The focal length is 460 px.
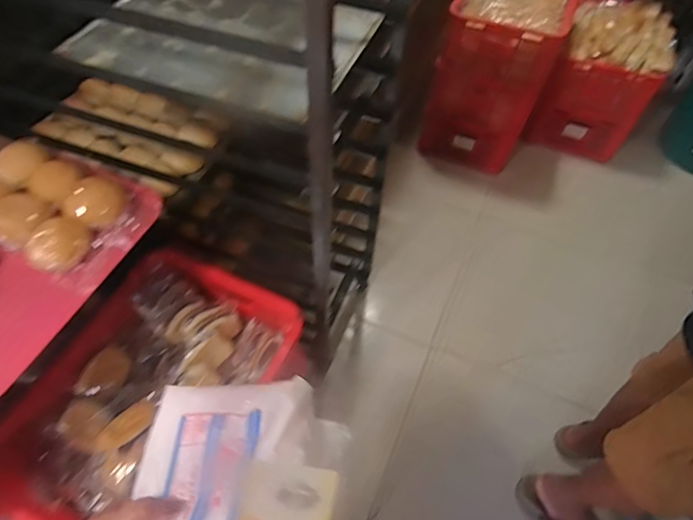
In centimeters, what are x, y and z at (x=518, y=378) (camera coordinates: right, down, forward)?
(49.1, 34.7, 132.4)

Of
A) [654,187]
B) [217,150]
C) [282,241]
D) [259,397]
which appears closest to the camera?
[259,397]

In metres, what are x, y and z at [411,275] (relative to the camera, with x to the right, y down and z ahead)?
(0.218, 0.060, 1.592)

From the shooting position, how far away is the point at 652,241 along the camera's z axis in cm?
160.7

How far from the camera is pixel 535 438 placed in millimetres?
1270

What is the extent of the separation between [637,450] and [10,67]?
5.211 ft

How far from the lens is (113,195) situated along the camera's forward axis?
0.696m

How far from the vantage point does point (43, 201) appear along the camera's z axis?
685mm

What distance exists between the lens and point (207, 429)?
1.343 feet

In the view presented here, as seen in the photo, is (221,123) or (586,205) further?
(586,205)

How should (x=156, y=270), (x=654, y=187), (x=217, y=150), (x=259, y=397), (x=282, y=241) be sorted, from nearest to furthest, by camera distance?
(x=259, y=397)
(x=156, y=270)
(x=217, y=150)
(x=282, y=241)
(x=654, y=187)

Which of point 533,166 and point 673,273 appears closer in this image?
point 673,273

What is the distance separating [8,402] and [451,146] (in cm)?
158.8

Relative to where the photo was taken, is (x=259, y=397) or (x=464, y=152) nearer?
(x=259, y=397)

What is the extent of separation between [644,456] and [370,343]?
2.594 ft

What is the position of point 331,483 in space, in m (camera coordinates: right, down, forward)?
(-0.012, 0.168, 0.330)

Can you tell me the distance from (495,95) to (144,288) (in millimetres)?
1256

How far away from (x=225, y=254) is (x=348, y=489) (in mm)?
727

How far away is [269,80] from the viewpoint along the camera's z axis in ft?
2.294

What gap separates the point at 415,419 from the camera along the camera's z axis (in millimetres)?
1228

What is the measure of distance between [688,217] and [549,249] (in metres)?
0.452

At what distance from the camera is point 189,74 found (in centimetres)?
73.2

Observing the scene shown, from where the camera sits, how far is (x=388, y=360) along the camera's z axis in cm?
138.9
